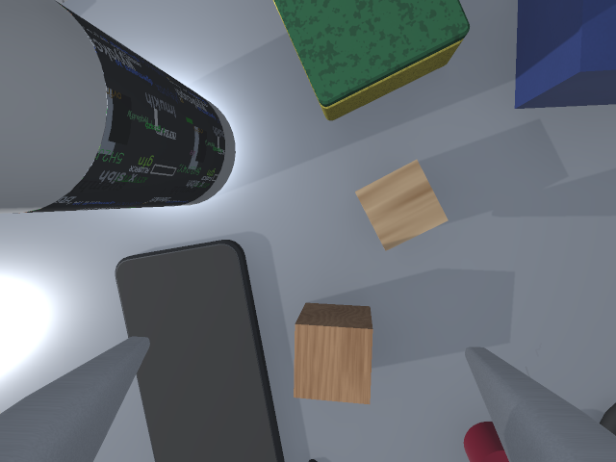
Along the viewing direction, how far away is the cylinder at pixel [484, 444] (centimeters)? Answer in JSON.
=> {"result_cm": 16.9}
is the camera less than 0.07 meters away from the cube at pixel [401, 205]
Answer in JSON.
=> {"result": false}
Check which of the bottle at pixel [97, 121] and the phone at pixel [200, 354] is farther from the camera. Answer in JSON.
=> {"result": "phone"}
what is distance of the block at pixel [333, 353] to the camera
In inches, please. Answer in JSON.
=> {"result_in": 6.1}
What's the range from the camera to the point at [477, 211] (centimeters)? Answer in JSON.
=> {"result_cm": 17.4}
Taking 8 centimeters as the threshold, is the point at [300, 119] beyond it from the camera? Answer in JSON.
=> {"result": true}
